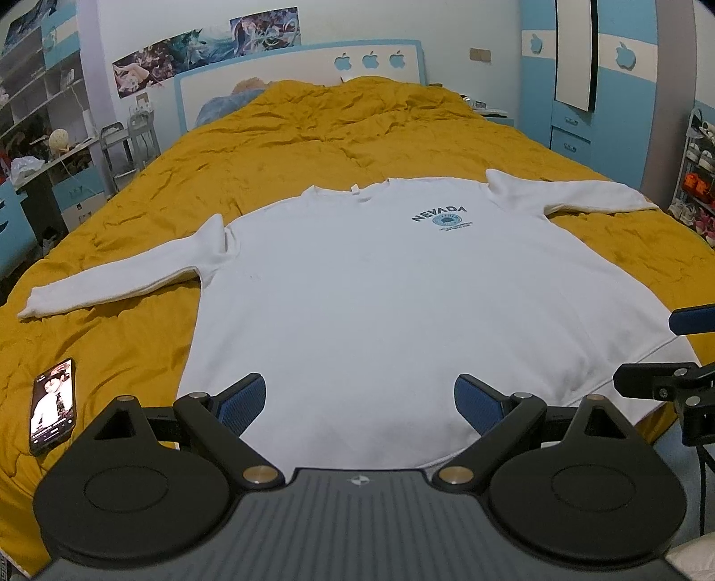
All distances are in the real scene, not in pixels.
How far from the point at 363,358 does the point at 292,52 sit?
6.638 feet

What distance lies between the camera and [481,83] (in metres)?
1.778

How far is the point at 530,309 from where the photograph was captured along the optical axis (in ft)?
0.950

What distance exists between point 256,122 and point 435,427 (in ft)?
4.787

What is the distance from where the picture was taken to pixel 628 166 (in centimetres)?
113.0

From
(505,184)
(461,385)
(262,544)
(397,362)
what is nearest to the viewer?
(262,544)

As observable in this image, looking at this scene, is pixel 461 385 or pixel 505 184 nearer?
pixel 461 385

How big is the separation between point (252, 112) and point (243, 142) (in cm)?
28.3

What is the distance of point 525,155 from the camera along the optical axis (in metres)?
0.778

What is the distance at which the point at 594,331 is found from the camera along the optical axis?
24.7 cm

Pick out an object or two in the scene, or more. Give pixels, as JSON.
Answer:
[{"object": "bed", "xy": [313, 134]}]

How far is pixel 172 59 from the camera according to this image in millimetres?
1416

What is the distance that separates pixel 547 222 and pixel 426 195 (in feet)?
0.745

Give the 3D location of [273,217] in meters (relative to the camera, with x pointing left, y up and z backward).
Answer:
(0.145, 0.142, -0.547)

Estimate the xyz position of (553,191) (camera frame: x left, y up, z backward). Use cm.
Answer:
(-38.6, 21.5, -54.8)

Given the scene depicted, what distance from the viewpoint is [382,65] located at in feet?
5.362

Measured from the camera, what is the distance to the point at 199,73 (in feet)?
4.949

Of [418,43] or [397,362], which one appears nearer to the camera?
[397,362]
